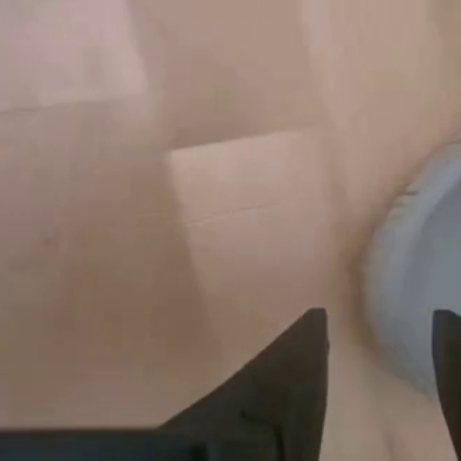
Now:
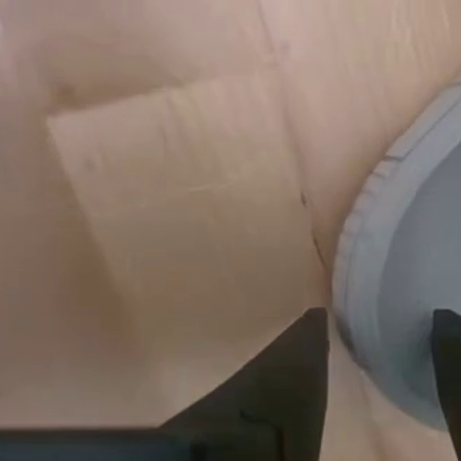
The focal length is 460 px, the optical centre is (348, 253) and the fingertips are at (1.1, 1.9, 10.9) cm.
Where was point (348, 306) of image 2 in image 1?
[376, 305]
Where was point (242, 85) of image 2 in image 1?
[302, 137]
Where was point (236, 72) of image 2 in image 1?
[301, 127]
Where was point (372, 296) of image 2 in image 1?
[392, 299]
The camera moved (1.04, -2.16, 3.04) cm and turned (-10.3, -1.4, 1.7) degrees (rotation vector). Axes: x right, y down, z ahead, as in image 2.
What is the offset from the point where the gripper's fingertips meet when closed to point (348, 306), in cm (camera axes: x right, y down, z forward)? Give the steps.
Match in image 1: (376, 305)
Lens distortion: small
With the camera's turn undone = (376, 305) rotated by (10.3, 1.4, -1.7) degrees = (387, 221)
Parallax in y = 221 − 306 = -85 px
Pixels from centre = 221 − 253 = -32 px
Depth = (focal length × move down − pixels from centre × move ahead) / parallax = (460 × (-2.16) − (-32) × 3.04) / (-85) = (-993.6 − (-97.28)) / (-85) = -896.32 / (-85) = 10.5 cm
Right of the camera = (x − centre x) × depth / focal length = (348 − 348) × 10.5 / 460 = 0.0 cm
Down from the camera = (y − centre y) × depth / focal length = (306 − 253) × 10.5 / 460 = 1.2 cm
Offset = (right, down, depth) − fingertips = (0.0, 1.2, 10.5) − (1.1, 1.9, 10.9) = (-1.1, -0.7, -0.4) cm
If I closed now, would that point be between the fingertips? yes
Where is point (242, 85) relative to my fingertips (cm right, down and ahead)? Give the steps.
Match in image 1: (302, 137)
Lens distortion: small
With the camera's turn undone = (302, 137) rotated by (10.3, 1.4, -1.7) degrees = (306, 46)
Parallax in x = 306 − 242 = 64 px
Pixels from centre = 306 − 348 = -42 px
Depth = (focal length × move right − pixels from centre × move ahead) / parallax = (460 × 1.04 − (-42) × 3.04) / 64 = (478.4 − (-127.68)) / 64 = 606.08 / 64 = 9.5 cm
Right of the camera = (x − centre x) × depth / focal length = (242 − 348) × 9.5 / 460 = -2.2 cm
Down from the camera = (y − centre y) × depth / focal length = (85 − 253) × 9.5 / 460 = -3.5 cm
Offset = (right, down, depth) − fingertips = (-2.2, -3.5, 9.5) − (1.1, 1.9, 10.9) = (-3.3, -5.4, -1.4) cm
If I closed now, would that point be between the fingertips? no
